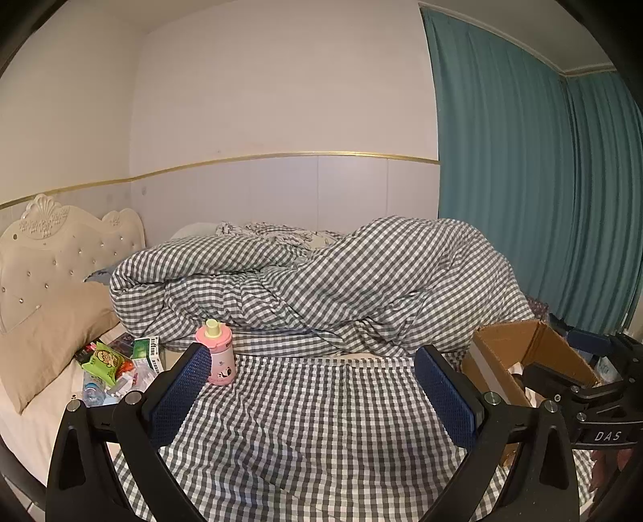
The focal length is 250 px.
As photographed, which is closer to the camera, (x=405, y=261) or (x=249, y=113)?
(x=405, y=261)

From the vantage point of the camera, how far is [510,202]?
1.29 meters

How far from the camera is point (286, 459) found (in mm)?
343

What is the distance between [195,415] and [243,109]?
4.884 feet

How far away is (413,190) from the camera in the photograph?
1287 millimetres

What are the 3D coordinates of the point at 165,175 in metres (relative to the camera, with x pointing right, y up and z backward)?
(-0.965, 0.656, -1.333)

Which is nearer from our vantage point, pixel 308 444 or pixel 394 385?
pixel 308 444

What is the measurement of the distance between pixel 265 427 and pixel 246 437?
0.143 feet

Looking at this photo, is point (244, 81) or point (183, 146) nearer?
point (244, 81)

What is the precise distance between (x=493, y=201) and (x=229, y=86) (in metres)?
1.86

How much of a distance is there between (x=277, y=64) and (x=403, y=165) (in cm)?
97.2

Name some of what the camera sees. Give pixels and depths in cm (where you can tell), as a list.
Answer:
- pink bottle (219,355): 49.3 cm
- green snack bag (103,361)
- bunched checked duvet (322,285): 55.9 cm
- beige pillow (44,333)

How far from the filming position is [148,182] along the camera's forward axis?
4.423 ft

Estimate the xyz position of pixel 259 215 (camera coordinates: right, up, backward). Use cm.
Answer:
(-30.6, 35.1, -140.0)

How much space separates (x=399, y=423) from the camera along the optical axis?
40.3cm

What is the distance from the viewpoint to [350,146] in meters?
1.23

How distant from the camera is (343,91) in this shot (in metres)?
1.11

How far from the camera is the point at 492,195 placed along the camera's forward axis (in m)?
1.28
